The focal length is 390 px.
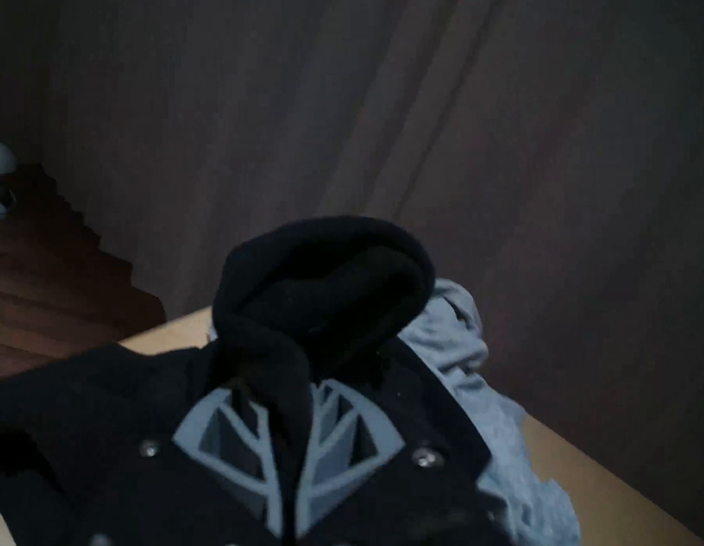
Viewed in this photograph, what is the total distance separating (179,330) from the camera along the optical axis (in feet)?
0.65

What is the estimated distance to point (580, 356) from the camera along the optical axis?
30.00 inches

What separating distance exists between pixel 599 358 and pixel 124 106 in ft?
5.10

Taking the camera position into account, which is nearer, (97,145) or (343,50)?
(343,50)

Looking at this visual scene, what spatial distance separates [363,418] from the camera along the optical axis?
3.47 inches

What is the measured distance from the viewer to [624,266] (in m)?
0.69

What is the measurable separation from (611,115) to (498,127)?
0.20m

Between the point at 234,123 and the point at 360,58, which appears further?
the point at 234,123

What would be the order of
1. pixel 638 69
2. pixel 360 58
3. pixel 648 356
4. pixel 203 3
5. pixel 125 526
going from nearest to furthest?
pixel 125 526, pixel 638 69, pixel 648 356, pixel 360 58, pixel 203 3

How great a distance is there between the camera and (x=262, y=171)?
100.3 centimetres

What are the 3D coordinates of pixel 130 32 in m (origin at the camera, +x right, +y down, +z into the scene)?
(-0.736, -0.833, 1.119)

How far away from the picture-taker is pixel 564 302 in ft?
2.44

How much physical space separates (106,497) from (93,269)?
1.51 metres

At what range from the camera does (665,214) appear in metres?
0.65

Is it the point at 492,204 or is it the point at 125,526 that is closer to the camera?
the point at 125,526

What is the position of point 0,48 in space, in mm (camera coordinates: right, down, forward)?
(-1516, -1010, 1238)

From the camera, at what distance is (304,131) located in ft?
2.98

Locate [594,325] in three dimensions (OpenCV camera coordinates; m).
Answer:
(0.466, 0.098, 0.737)

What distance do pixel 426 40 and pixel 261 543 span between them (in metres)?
0.85

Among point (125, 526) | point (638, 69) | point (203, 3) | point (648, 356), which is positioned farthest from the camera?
point (203, 3)

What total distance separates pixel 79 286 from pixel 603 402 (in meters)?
1.51

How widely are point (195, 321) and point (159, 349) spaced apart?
32 mm

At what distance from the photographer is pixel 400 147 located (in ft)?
2.58
